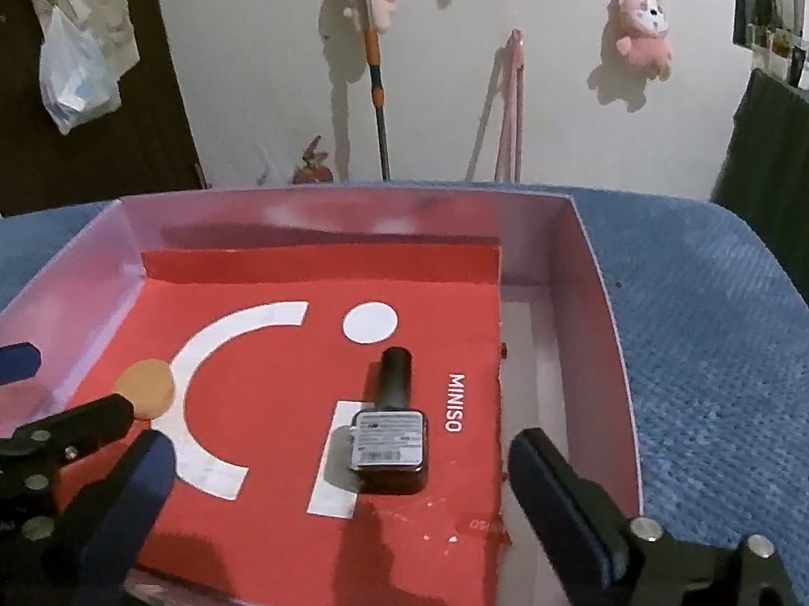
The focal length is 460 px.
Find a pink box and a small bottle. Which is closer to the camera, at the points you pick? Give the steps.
Pink box: at (564, 385), depth ≈ 21.5 cm
Small bottle: at (390, 456), depth ≈ 18.2 cm
Depths: 18.2 < 21.5
Answer: small bottle
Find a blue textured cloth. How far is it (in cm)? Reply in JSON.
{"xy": [714, 300], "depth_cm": 24.6}
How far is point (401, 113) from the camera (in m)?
1.274
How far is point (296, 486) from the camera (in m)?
0.202
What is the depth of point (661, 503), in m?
0.161
